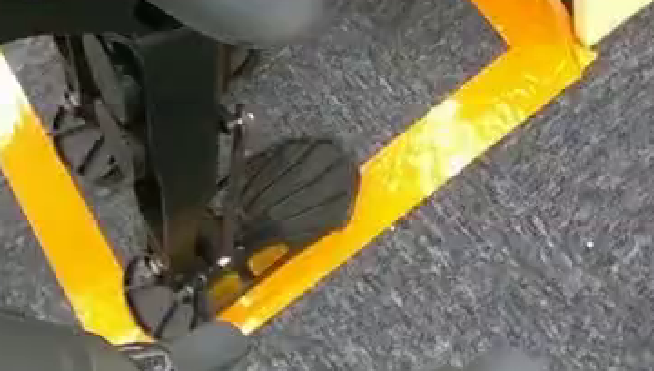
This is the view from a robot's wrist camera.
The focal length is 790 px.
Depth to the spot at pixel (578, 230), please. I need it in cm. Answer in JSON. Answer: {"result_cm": 66.1}
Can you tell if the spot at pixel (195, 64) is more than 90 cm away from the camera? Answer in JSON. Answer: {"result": false}
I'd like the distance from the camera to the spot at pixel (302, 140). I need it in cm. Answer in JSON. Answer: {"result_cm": 73.8}
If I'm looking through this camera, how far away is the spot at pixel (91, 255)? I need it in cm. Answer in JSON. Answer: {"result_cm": 77.8}
